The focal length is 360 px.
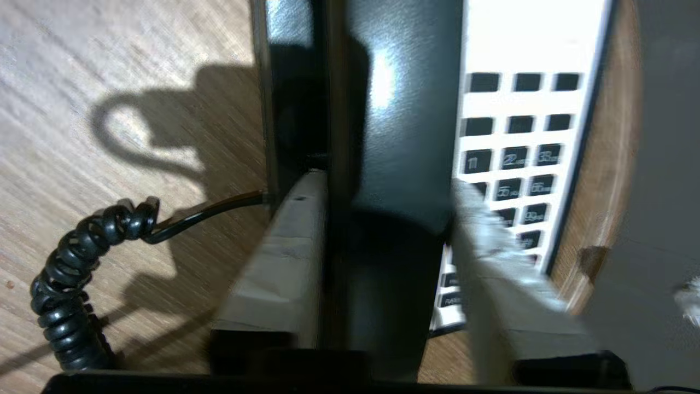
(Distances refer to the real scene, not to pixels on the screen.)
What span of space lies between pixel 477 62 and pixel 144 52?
0.137 m

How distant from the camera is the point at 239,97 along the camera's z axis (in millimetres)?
157

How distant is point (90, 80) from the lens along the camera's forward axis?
0.457ft

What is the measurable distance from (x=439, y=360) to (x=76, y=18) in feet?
0.862

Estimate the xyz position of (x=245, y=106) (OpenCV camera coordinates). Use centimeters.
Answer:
(-5.0, -4.3, 15.9)

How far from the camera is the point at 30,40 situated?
5.13 inches

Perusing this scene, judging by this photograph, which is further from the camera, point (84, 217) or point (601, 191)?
point (601, 191)

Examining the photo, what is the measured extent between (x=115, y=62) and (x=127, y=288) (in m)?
0.100

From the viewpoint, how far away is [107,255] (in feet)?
0.508

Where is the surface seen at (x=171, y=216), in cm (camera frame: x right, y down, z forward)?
(-8.6, 0.6, 16.2)

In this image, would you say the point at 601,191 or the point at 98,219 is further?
the point at 601,191

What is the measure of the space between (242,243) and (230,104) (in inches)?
2.67

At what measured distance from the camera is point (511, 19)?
0.140m

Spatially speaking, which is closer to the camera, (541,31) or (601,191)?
(541,31)

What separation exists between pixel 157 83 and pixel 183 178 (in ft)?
0.137

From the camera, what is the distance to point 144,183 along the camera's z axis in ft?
0.510

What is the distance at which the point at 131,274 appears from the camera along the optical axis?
6.35 inches

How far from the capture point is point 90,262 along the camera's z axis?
14.5 centimetres

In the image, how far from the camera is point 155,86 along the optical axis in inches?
5.80

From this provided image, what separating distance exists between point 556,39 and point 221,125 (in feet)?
0.490

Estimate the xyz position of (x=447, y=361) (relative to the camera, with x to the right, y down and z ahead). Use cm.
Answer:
(6.2, 10.9, 24.0)
